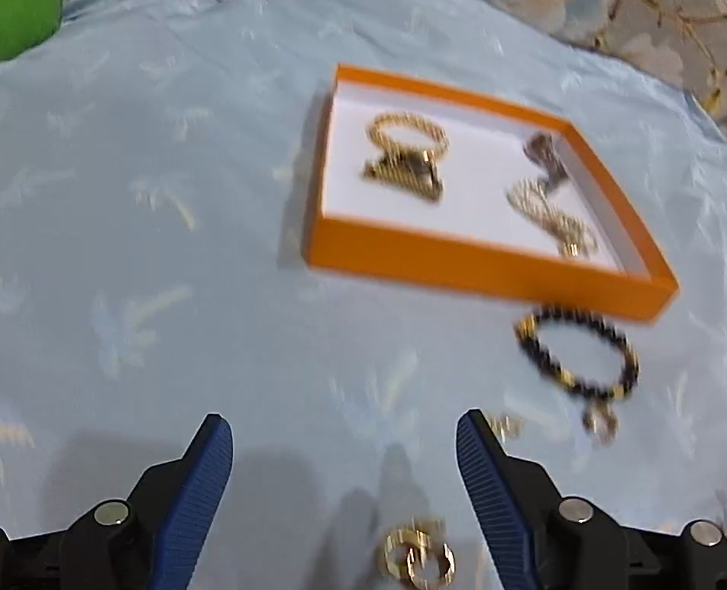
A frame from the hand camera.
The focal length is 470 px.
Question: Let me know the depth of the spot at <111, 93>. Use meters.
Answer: 0.302 meters

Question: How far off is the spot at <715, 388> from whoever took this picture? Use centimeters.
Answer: 21.9 centimeters

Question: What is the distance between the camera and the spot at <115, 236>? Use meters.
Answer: 0.205 meters

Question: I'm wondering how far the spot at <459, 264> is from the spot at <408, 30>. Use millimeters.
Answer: 347 millimeters

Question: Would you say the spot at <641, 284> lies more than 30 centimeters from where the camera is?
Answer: no

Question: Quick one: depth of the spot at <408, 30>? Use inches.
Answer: 17.2 inches

